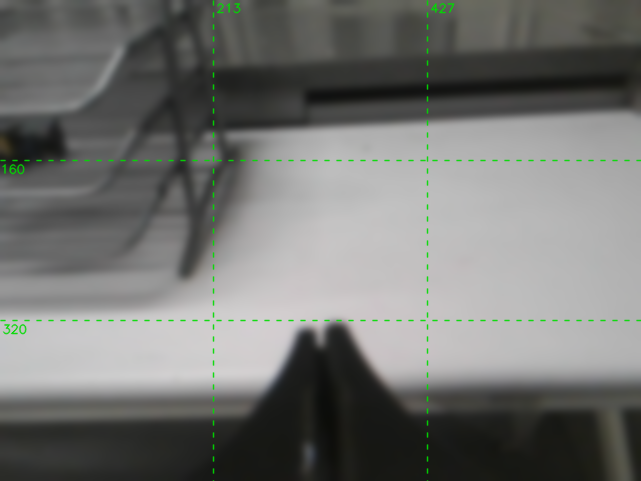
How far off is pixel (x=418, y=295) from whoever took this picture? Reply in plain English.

The camera sees pixel (x=418, y=295) at a depth of 396 mm.

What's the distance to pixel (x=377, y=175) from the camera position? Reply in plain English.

Pixel (x=377, y=175) sits 585 mm from the camera.

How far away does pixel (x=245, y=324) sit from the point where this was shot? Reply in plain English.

The estimated depth of pixel (x=245, y=324) from the camera is 380 mm.

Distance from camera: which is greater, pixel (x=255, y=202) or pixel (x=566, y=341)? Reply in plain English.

Given pixel (x=255, y=202) and pixel (x=566, y=341), the farther one from the lens is pixel (x=255, y=202).

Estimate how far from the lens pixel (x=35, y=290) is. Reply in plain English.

Seen from the camera, pixel (x=35, y=290) lies at a depth of 436 mm.

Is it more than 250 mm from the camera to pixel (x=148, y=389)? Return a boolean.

True

